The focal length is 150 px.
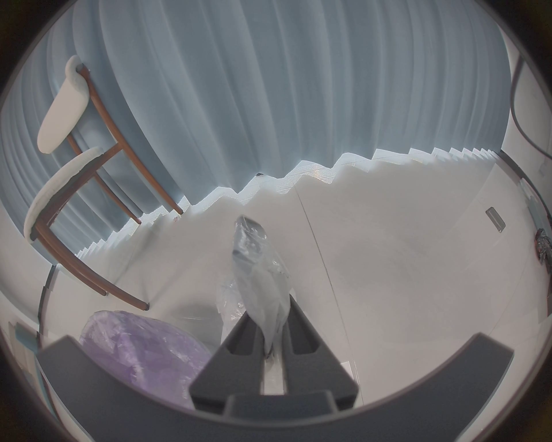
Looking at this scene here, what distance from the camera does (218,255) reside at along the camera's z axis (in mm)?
425

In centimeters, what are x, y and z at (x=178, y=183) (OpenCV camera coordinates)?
(-37.2, -14.6, 50.6)

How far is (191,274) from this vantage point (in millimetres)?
398

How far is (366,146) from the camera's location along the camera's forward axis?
50.3 cm

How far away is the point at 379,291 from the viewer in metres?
0.27

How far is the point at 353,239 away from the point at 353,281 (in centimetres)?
11.2

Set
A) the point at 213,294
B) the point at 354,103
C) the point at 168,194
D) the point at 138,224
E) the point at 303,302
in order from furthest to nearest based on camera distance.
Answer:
the point at 138,224
the point at 168,194
the point at 354,103
the point at 213,294
the point at 303,302

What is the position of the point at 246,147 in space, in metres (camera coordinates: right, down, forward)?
(-0.105, -0.271, 0.508)

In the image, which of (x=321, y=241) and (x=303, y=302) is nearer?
(x=303, y=302)

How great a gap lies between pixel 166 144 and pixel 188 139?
0.08 m

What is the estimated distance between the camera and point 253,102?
1.178 feet

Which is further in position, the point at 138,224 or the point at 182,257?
the point at 138,224

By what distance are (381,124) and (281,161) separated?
437 millimetres

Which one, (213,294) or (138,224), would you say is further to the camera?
(138,224)

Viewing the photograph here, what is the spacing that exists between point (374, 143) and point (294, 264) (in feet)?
1.79

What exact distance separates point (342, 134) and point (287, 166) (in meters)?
0.25

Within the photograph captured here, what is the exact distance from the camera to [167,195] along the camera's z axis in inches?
21.48

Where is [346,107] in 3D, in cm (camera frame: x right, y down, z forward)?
(25.4, -40.1, 41.7)

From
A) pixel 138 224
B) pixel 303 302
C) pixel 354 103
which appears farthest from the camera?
pixel 138 224

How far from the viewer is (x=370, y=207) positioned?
0.41 m

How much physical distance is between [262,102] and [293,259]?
43.2 centimetres

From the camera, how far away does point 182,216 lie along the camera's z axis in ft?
1.99

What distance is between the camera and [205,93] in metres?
0.31
